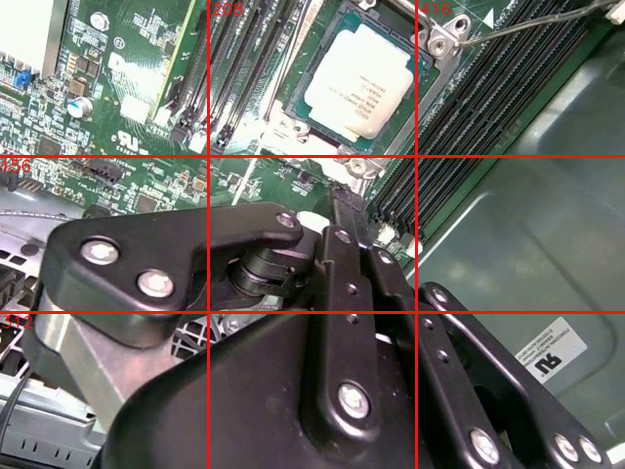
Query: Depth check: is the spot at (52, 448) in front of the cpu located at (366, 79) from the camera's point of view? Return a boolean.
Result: false
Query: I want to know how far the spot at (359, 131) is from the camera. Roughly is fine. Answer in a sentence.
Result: I'd estimate 20 cm.
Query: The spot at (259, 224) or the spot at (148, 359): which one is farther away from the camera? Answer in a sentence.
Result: My answer is the spot at (259, 224).
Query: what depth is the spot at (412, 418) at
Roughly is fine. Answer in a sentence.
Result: Its depth is about 8 cm.
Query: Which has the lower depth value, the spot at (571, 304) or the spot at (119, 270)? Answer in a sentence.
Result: The spot at (119, 270) sits closer.
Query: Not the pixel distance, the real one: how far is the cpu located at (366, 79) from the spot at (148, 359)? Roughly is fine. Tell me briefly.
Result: Just about 16 cm.
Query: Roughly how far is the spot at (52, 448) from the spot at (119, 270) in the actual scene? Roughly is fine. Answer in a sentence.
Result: It comes to 23 cm.
